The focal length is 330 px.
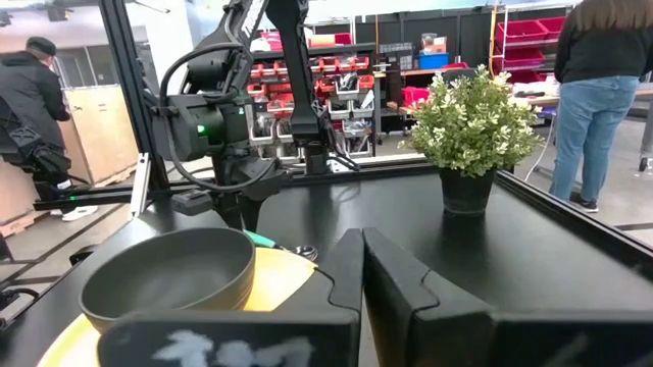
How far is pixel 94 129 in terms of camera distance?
3.340m

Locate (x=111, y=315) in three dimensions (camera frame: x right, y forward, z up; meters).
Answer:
(-0.189, 0.287, -0.114)

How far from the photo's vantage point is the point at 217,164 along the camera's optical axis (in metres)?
0.433

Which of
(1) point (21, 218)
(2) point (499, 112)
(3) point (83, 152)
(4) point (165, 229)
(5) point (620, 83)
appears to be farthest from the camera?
(3) point (83, 152)

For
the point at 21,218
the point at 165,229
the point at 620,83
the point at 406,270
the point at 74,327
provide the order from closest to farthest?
1. the point at 406,270
2. the point at 74,327
3. the point at 165,229
4. the point at 620,83
5. the point at 21,218

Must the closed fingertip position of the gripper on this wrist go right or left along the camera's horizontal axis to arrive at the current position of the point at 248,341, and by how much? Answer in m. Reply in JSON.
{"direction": "left", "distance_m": 0.019}

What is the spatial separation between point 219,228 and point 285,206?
252 mm

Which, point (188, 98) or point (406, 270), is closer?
point (406, 270)

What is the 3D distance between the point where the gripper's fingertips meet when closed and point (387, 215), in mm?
443

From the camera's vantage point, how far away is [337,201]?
0.613 metres

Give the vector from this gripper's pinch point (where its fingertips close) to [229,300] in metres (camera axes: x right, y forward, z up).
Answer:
(-0.096, 0.175, -0.080)

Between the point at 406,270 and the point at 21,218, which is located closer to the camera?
the point at 406,270

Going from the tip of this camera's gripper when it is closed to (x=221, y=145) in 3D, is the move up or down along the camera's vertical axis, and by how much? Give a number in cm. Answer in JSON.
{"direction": "up", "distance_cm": 6.9}

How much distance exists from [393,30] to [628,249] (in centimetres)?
373.5

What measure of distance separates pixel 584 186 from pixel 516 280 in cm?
234.5

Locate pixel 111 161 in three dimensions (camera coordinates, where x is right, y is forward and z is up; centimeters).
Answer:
(-230.3, 349.7, 25.8)

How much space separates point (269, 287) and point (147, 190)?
433mm

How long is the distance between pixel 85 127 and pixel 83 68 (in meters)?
1.323

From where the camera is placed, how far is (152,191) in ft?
2.358

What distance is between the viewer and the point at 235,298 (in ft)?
0.942

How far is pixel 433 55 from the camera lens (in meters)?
3.581

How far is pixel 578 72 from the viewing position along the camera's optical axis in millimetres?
1862

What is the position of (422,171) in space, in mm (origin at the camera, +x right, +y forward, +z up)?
(206, 719, 30)

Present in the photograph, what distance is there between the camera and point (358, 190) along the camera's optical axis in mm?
658

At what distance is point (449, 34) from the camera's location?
3.667 m

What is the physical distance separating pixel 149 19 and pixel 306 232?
4.996m

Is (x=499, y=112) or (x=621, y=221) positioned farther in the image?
(x=621, y=221)
